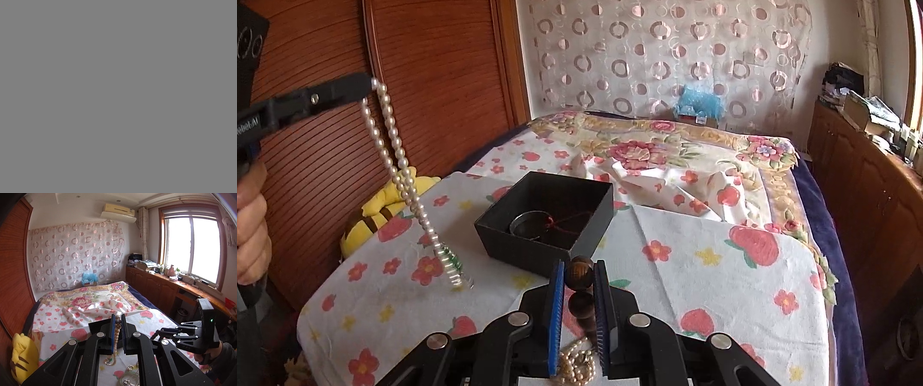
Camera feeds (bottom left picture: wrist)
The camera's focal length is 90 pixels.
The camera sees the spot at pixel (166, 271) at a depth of 1.61 meters.
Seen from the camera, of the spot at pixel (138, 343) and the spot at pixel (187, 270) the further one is the spot at pixel (187, 270).
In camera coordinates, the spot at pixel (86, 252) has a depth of 1.80 meters.
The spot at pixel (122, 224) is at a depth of 1.81 meters.
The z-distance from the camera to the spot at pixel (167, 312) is 1.42 meters.
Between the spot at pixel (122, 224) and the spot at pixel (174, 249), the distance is 1.37 meters.
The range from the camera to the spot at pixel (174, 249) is 1.55 meters.
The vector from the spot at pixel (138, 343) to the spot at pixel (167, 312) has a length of 1.61 meters.
